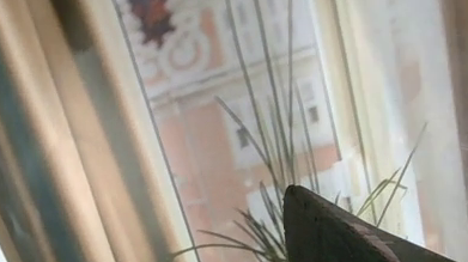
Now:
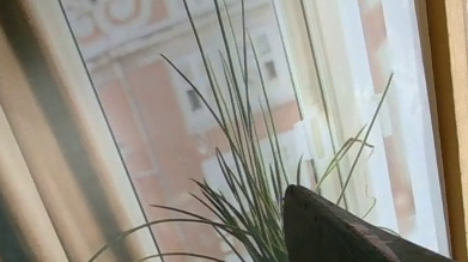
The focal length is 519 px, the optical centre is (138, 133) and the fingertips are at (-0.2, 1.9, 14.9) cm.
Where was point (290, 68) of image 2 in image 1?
[331, 114]
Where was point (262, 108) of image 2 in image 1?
[304, 148]
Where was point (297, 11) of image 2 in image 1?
[339, 63]
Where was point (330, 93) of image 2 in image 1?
[367, 138]
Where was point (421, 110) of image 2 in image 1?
[453, 157]
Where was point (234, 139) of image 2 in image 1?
[276, 174]
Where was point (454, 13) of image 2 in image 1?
out of view
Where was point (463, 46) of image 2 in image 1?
out of view
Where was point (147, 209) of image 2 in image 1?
[195, 234]
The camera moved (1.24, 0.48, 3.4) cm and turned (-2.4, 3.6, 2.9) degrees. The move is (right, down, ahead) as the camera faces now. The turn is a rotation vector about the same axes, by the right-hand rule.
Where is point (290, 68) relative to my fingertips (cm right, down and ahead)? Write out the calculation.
Match in image 1: (331, 114)
Lens distortion: small
Without the rotation = (331, 114) rotated by (2.4, -3.6, -2.9) degrees = (293, 84)
Parallax in y = 84 − 68 = 16 px
Pixels from centre = 84 − 133 = -49 px
Depth = (focal length × move down − pixels from centre × move ahead) ÷ parallax = (519 × 0.48 − (-49) × 3.4) ÷ 16 = (249.12 − (-166.6)) ÷ 16 = 415.72 ÷ 16 = 26.0 cm
Right of the camera = (x − centre x) × depth ÷ focal length = (290 − 138) × 26.0 ÷ 519 = 7.6 cm
Down from the camera = (y − centre y) × depth ÷ focal length = (68 − 133) × 26.0 ÷ 519 = -3.3 cm
Offset = (right, down, depth) − fingertips = (7.6, -3.3, 26.0) − (-0.2, 1.9, 14.9) = (7.8, -5.2, 11.1) cm
Between the fingers? no
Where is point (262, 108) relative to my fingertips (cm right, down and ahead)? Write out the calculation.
Match in image 1: (304, 148)
Lens distortion: small
Without the rotation = (304, 148) rotated by (2.4, -3.6, -2.9) degrees = (269, 119)
Parallax in y = 119 − 108 = 11 px
Pixels from centre = 119 − 133 = -14 px
Depth = (focal length × move down − pixels from centre × move ahead) ÷ parallax = (519 × 0.48 − (-14) × 3.4) ÷ 11 = (249.12 − (-47.6)) ÷ 11 = 296.72 ÷ 11 = 27.0 cm
Right of the camera = (x − centre x) × depth ÷ focal length = (262 − 138) × 27.0 ÷ 519 = 6.5 cm
Down from the camera = (y − centre y) × depth ÷ focal length = (108 − 133) × 27.0 ÷ 519 = -1.3 cm
Offset = (right, down, depth) − fingertips = (6.5, -1.3, 27.0) − (-0.2, 1.9, 14.9) = (6.7, -3.2, 12.1) cm
Between the fingers? no
